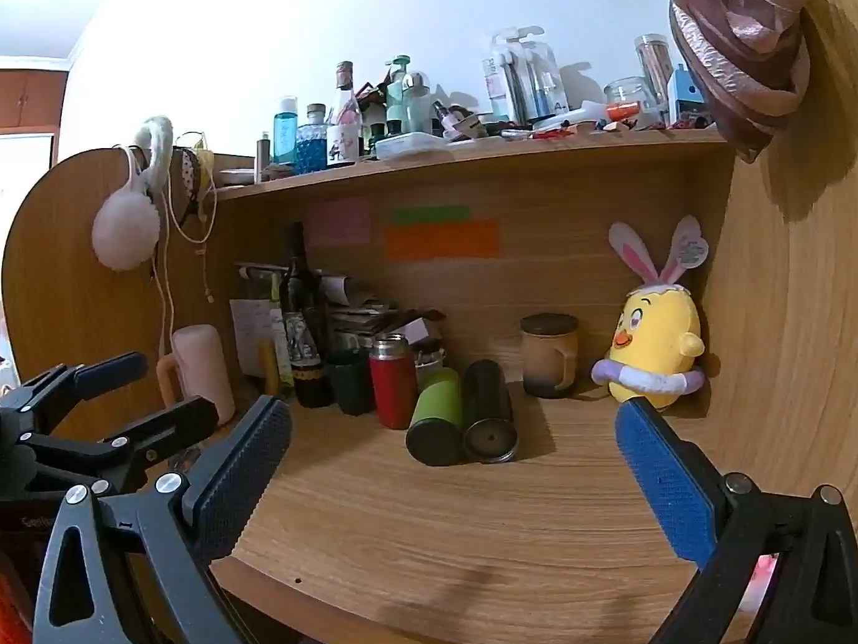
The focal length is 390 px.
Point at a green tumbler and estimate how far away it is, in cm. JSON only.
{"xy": [436, 423], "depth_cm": 41.7}
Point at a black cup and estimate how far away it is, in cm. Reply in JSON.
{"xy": [350, 375], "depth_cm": 54.0}
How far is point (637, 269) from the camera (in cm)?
54.8
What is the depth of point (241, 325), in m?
0.63
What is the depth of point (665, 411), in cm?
47.4
